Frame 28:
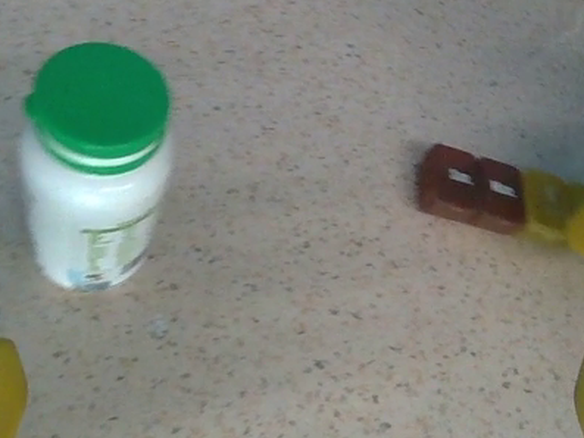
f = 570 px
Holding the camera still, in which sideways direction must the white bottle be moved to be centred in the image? right
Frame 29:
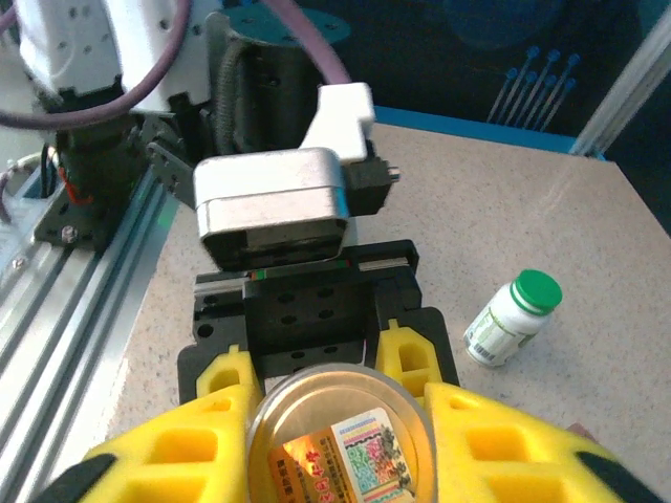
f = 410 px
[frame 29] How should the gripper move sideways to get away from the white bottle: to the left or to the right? left
